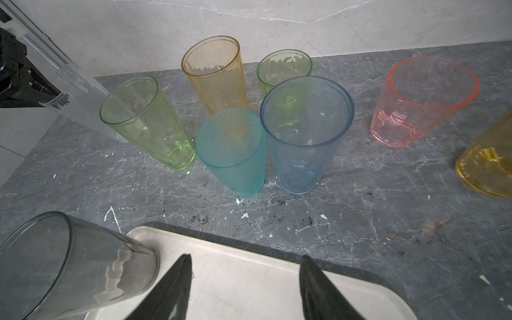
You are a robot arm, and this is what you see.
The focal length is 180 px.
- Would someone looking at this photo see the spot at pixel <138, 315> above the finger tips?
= no
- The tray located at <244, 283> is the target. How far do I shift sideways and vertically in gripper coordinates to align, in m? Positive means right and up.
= 0.002, -0.146
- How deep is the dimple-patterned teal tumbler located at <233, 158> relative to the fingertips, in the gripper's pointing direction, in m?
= 0.107
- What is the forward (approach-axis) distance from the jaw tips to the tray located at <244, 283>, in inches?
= 3.0
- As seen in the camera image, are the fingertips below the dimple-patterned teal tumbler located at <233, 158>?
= yes
